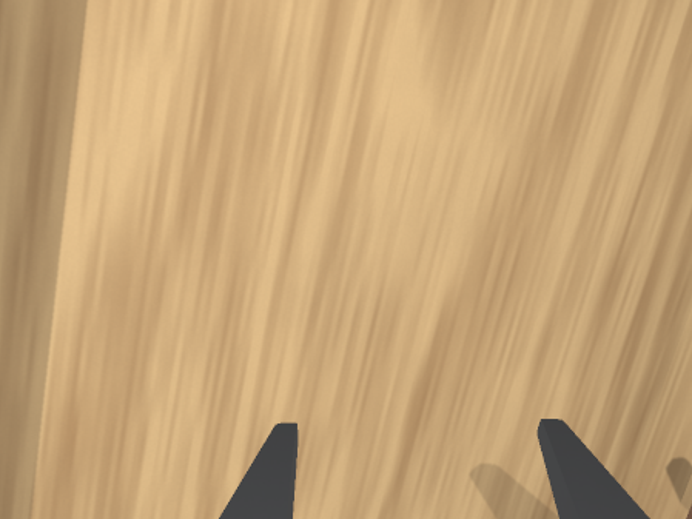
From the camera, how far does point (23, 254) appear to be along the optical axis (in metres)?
0.144

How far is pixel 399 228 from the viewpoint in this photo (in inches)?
6.18

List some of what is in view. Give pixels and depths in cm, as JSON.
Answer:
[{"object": "tray", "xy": [316, 245], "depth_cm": 15.4}]

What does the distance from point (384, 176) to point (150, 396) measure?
8.9 centimetres

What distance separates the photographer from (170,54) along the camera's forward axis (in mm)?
139

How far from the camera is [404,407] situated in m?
0.169

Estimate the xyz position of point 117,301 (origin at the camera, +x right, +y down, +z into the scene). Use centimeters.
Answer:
(-6.0, 1.1, 15.0)

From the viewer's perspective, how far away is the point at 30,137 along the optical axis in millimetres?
138

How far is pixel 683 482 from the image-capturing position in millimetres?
167

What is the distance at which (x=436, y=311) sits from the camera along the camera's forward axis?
6.46 inches

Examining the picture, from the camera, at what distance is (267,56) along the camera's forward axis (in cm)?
14.2

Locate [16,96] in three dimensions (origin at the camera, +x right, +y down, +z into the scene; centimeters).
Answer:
(-7.7, -3.8, 13.6)
